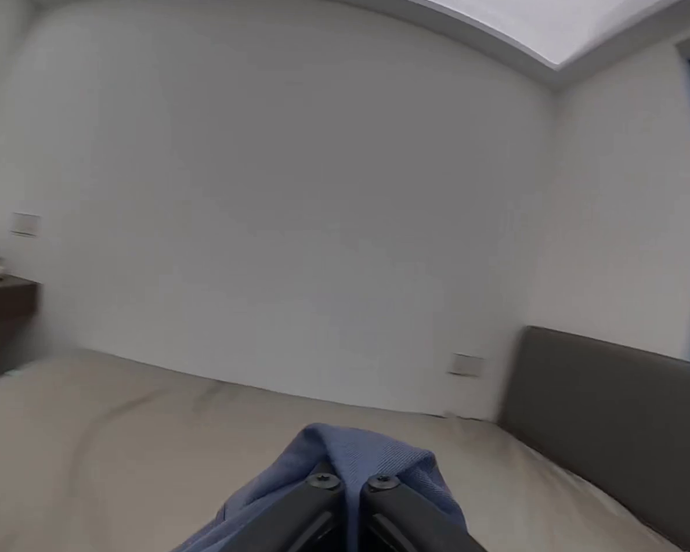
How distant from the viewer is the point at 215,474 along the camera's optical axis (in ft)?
2.10

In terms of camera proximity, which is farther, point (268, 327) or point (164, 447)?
point (268, 327)

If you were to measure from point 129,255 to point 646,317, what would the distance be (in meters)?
1.96

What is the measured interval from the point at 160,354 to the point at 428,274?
116.3 centimetres

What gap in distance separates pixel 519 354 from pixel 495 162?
3.028ft

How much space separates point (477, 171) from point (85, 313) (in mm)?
1843

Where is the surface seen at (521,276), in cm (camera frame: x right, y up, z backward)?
(84.8, 1.3, -144.8)

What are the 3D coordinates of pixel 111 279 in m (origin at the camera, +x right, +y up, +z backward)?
(-0.966, 0.011, -1.153)

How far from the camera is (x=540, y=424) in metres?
1.10

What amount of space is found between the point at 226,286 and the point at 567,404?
140.2 centimetres

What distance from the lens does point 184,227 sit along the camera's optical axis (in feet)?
3.97

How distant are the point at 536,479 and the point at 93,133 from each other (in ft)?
7.41

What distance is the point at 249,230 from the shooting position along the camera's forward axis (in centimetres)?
125.1

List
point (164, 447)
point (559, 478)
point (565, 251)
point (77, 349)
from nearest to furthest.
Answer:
point (164, 447) → point (559, 478) → point (77, 349) → point (565, 251)

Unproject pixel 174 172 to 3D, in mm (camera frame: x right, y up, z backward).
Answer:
(-689, 436, -1203)

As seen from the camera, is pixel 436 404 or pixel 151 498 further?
pixel 436 404

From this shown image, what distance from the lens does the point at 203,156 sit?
1223 mm

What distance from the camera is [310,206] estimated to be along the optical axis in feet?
4.23

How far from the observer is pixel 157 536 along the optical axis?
0.39 metres

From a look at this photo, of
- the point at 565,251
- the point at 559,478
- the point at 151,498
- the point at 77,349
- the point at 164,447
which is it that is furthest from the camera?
the point at 565,251

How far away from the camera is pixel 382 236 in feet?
4.38

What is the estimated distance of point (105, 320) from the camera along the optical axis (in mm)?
1143

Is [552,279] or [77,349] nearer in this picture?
[77,349]
